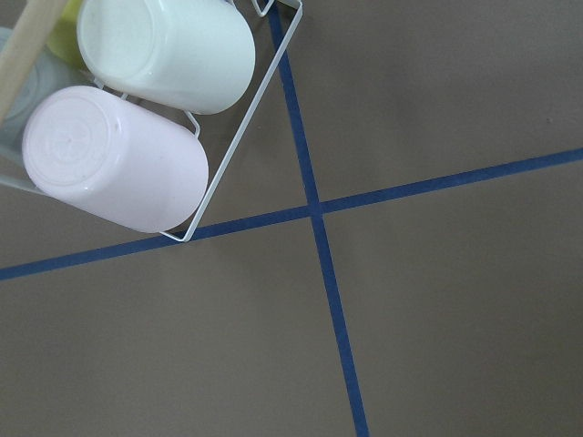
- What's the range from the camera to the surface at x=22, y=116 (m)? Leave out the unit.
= 0.214
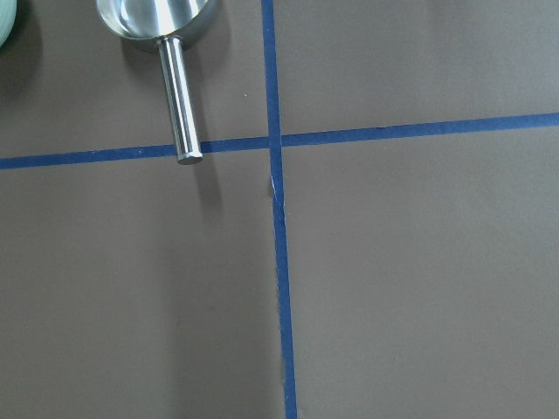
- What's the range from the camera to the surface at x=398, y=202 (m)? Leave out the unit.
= 0.332
